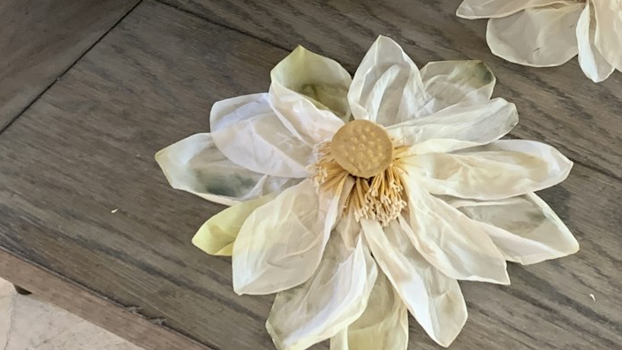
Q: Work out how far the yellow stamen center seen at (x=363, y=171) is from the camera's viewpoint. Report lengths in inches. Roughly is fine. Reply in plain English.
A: From the viewpoint of this photo, the yellow stamen center seen at (x=363, y=171) is 36 inches away.
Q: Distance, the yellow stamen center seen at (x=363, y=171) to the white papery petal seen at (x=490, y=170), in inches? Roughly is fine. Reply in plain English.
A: The white papery petal seen at (x=490, y=170) lies at a distance from the yellow stamen center seen at (x=363, y=171) of about 3 inches.
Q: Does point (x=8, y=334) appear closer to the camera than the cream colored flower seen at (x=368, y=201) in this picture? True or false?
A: false
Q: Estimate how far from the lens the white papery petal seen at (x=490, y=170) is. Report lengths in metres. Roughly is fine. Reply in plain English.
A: The z-distance from the camera to the white papery petal seen at (x=490, y=170) is 0.94 metres.
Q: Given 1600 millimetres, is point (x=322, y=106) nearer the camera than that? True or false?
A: true
